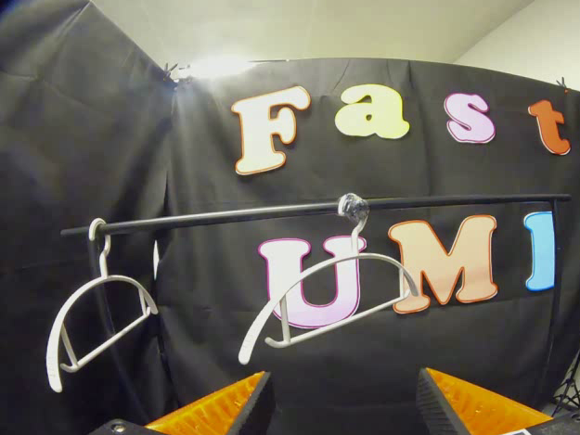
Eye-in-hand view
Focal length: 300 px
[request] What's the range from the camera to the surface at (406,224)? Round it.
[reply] 31 in
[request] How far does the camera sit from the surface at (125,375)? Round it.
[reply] 24 in
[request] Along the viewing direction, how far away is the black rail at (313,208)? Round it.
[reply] 15 in
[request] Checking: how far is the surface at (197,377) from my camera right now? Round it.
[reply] 30 in
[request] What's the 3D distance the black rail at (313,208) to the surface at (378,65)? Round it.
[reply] 34 in
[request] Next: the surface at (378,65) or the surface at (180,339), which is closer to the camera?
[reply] The surface at (180,339)
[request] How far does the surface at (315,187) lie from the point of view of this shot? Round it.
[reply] 35 in
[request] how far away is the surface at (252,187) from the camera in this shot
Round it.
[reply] 36 in
